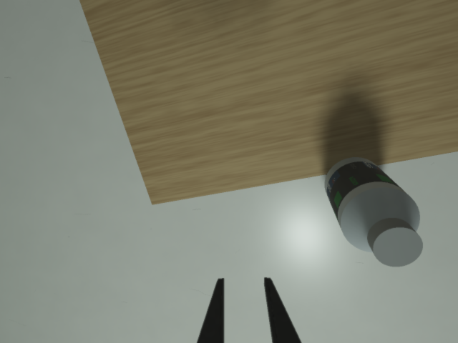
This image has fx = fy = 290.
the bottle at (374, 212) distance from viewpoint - 8.0 inches.
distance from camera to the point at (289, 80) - 10.7 inches.
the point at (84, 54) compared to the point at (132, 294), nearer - The point at (84, 54).
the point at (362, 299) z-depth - 13.3 inches.
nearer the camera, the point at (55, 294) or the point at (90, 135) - The point at (90, 135).
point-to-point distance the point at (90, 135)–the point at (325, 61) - 10.1 inches.
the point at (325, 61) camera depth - 10.3 inches.
